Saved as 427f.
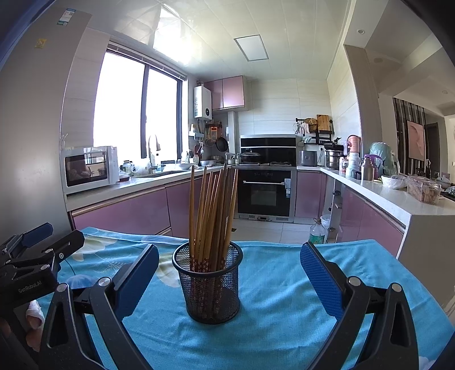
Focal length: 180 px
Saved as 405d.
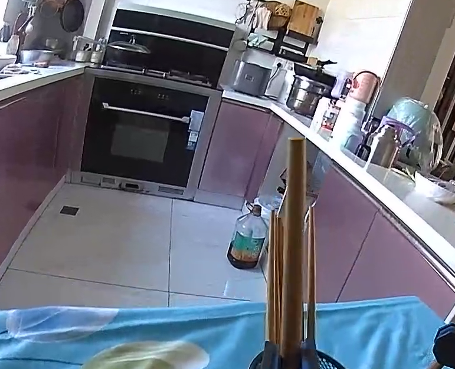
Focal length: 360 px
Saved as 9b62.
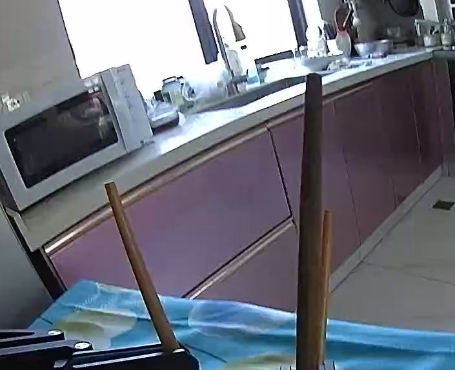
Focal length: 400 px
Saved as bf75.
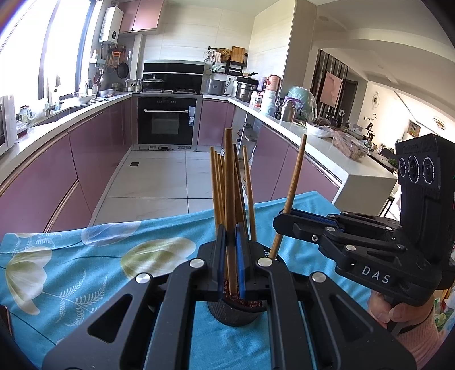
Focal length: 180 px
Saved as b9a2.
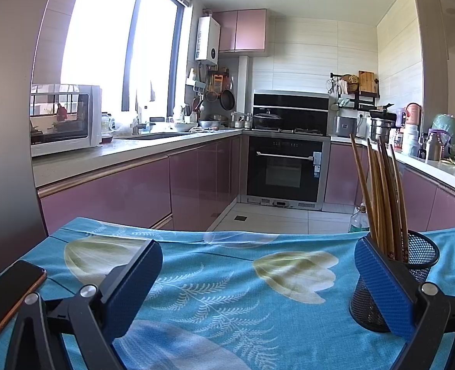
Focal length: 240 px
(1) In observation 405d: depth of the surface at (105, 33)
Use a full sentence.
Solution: The distance between the camera and the surface at (105, 33) comes out to 8 ft.
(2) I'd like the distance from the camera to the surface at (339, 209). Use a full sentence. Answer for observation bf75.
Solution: The camera depth at the surface at (339, 209) is 2 ft.
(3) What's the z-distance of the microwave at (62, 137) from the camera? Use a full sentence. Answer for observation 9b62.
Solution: The picture puts the microwave at (62, 137) at a depth of 3 ft.
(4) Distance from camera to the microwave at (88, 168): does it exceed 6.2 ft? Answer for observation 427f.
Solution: No.
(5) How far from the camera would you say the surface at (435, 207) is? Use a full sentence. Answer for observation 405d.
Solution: The surface at (435, 207) lies at roughly 3 ft from the camera.
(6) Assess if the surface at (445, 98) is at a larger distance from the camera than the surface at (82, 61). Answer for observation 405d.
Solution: Yes.
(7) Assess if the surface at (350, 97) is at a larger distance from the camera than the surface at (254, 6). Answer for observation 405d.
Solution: No.
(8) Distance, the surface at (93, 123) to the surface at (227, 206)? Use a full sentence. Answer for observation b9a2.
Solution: The surface at (93, 123) and the surface at (227, 206) are 5 ft apart.
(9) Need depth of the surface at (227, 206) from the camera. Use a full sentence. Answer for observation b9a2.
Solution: The surface at (227, 206) is at a depth of 8 ft.
